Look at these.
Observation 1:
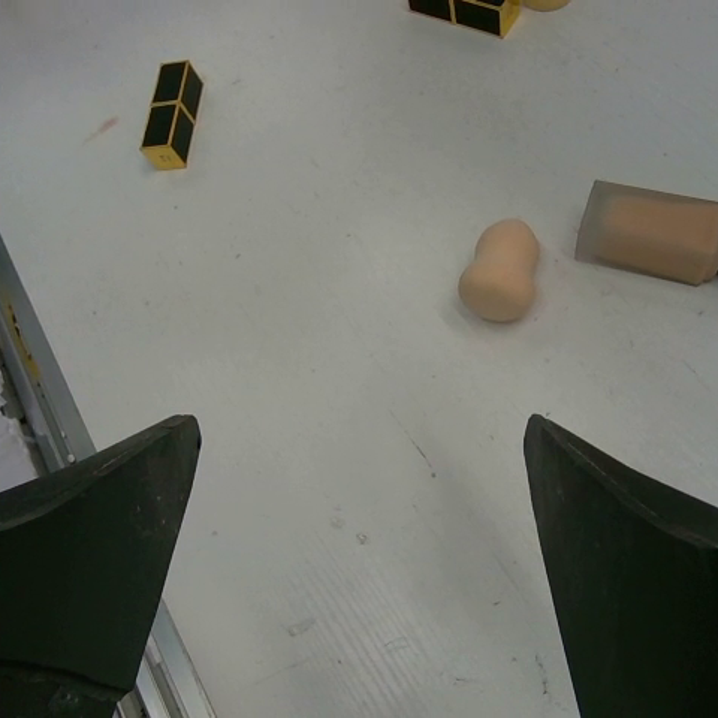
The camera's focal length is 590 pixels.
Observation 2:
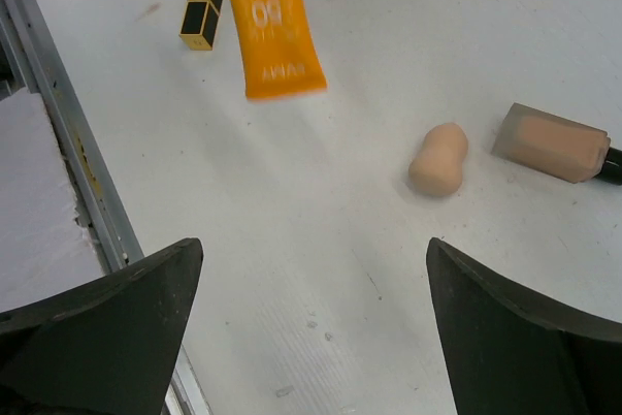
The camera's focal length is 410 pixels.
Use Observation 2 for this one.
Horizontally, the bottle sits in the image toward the right.
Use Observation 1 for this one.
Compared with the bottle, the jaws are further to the left in the image.
